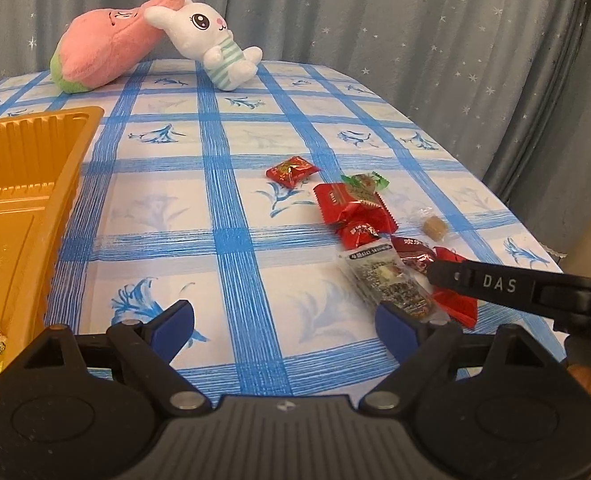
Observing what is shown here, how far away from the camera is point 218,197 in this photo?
0.28 m

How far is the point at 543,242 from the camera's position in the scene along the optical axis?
1.05 m

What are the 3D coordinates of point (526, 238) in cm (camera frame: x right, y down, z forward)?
(27.1, 0.2, 32.2)

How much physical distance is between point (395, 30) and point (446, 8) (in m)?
0.25

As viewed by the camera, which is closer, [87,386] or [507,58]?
[87,386]

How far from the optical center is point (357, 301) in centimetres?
22.5

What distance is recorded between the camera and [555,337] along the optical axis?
8.65 inches

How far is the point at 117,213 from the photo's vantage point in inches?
9.58

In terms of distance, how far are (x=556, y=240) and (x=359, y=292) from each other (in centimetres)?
126.2

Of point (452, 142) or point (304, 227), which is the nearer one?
point (304, 227)

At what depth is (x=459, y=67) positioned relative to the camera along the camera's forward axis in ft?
2.87

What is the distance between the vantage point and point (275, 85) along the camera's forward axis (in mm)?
528

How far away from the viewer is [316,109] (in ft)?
1.54

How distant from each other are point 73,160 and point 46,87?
44.1 centimetres

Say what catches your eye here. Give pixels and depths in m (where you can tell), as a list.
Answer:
- orange plastic tray (27,192): 0.235 m
- pink plush (103,47): 0.352 m
- clear dark bar packet (392,286)
- white rabbit plush (209,38): 0.401 m

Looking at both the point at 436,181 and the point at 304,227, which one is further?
the point at 436,181

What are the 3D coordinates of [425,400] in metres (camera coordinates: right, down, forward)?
(0.027, 0.033, 0.059)

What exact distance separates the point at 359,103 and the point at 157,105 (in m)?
0.33
